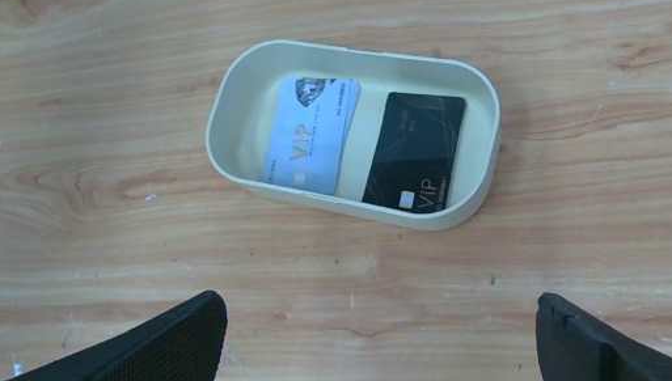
1. Can you tell how far the black card at (415,151) is from the camera?
[A] 374 mm
[B] 179 mm
[C] 782 mm
A
2. Can you tell how far the cream tray at (223,117) is from the camera?
[A] 92 mm
[B] 192 mm
[C] 401 mm
C
3. Can you tell how far the white card at (312,134) is from the camera?
[A] 404 mm
[B] 642 mm
A
4. Can you tell how far the spot at pixel (406,59) is from the camera?
[A] 94 mm
[B] 360 mm
[C] 48 mm
[D] 184 mm
B
5. Can you tell how far the spot at pixel (18,368) is from the camera?
[A] 884 mm
[B] 436 mm
B
6. Can you tell how far the spot at pixel (622,380) is from the camera?
[A] 84 mm
[B] 42 mm
A
7. Quick sanity check: the spot at pixel (502,15) more than 720 mm out from the camera?
[A] No
[B] Yes
A
